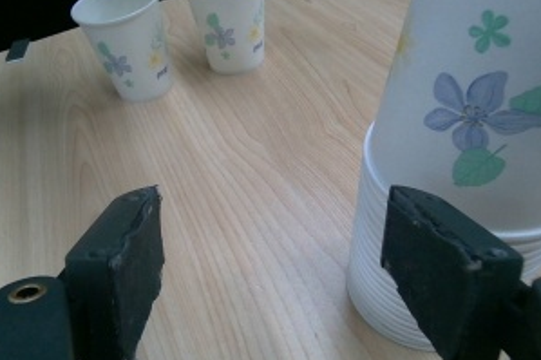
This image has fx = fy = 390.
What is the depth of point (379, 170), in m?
0.133
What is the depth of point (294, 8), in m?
0.436
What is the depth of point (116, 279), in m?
0.071
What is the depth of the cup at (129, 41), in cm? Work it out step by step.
Actual size ≈ 5.8 cm
Opposite edges: (93, 48), (164, 36)
Size in the image = √((164 - 93)² + (48 - 36)²) = 72 px
Depth = focal length · actual size / size in the image = 390 · 5.8 / 72 = 31.4 cm
